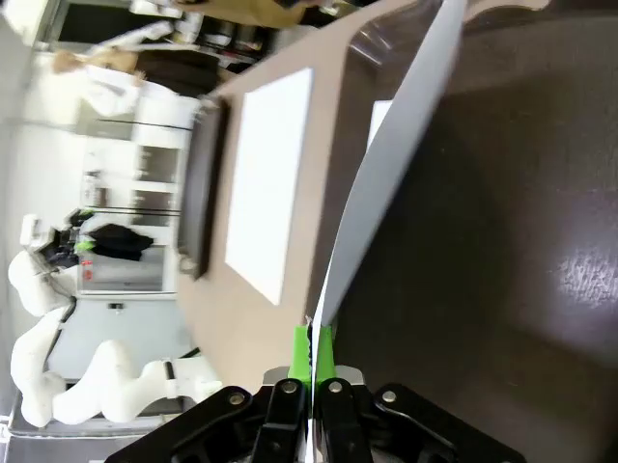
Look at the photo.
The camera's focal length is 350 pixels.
Which one is less deep in the scene, the tray floor near x=483, y=242 or the surface at x=386, y=235?
1: the tray floor near x=483, y=242
2: the surface at x=386, y=235
Answer: 1
Which one is less deep in the scene, the surface at x=481, y=64 or the surface at x=11, y=231?
1: the surface at x=11, y=231
2: the surface at x=481, y=64
Answer: 2
Which one is less deep in the scene, the surface at x=136, y=117 or the surface at x=526, y=80?
1: the surface at x=136, y=117
2: the surface at x=526, y=80
Answer: 2
Looking at this photo, what's the depth of the surface at x=551, y=20?
1: 18.4 cm
2: 12.9 cm
Answer: 2
Need depth of the surface at x=529, y=254 from the camera.
1: 16.3 cm
2: 25.8 cm
Answer: 1
